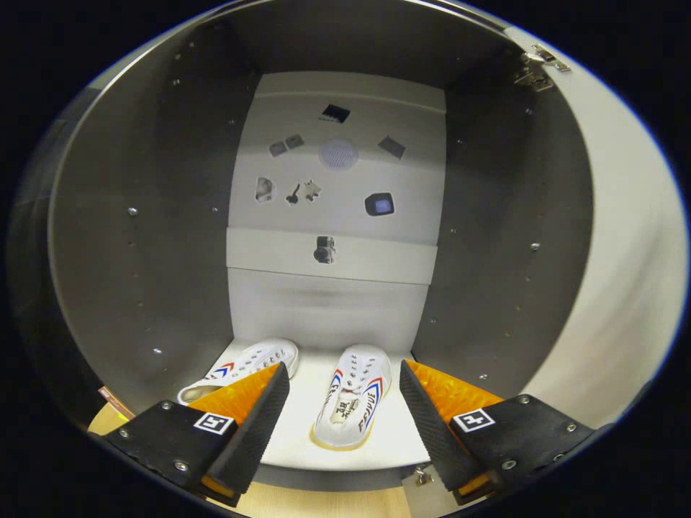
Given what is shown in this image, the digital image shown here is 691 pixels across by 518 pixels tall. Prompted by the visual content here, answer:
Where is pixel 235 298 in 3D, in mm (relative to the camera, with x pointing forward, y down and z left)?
(372, 76, 190)

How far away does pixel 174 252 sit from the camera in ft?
0.701

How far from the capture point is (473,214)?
0.256 metres

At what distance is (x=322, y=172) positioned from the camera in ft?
1.127

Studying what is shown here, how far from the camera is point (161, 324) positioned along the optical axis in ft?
0.611

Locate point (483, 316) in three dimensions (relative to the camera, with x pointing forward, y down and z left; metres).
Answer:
(0.212, 0.069, -0.146)

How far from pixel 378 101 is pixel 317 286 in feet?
1.269

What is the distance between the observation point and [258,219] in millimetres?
348

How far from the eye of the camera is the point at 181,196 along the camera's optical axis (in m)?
0.209

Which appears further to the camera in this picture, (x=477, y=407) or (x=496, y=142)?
(x=496, y=142)

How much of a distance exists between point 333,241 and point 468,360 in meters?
0.265

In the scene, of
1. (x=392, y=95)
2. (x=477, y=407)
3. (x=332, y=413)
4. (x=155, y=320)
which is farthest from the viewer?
(x=392, y=95)

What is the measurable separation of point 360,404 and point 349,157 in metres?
0.394

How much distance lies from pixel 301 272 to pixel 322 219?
3.88 inches

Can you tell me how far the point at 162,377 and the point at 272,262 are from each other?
0.833ft

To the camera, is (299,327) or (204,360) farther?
(299,327)

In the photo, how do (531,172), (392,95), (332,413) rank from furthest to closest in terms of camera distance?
1. (392,95)
2. (332,413)
3. (531,172)

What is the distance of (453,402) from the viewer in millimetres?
82

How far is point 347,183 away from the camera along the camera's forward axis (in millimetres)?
348

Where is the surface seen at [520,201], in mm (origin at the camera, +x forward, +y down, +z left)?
(165, -62, -158)

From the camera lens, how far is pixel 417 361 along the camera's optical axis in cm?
36.3

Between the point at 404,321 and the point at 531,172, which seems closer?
the point at 531,172

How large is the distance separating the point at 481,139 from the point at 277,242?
337 mm
